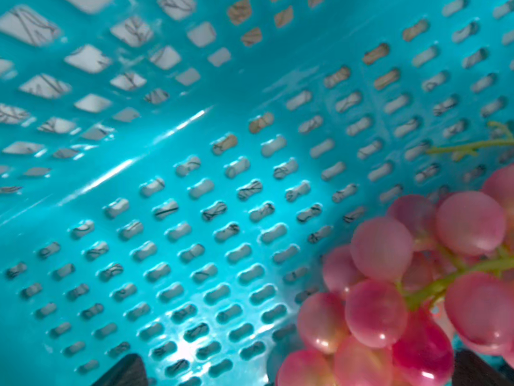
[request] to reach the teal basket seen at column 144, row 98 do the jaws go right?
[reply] no
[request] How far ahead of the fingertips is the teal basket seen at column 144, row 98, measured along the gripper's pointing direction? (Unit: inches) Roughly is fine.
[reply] The approach-axis offset between the TCP and the teal basket seen at column 144, row 98 is 2 inches.
